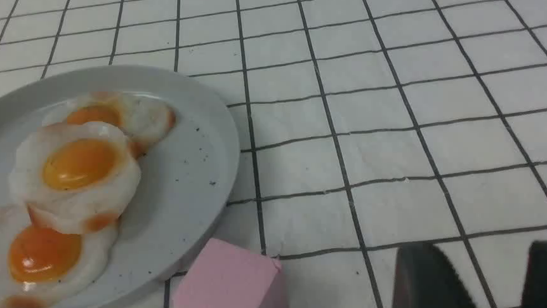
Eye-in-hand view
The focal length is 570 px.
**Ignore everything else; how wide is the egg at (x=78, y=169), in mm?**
74mm, roughly.

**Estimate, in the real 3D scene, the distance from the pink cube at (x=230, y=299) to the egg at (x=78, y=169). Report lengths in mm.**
About 130mm apart.

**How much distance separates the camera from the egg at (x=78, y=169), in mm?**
Roughly 313mm from the viewpoint.

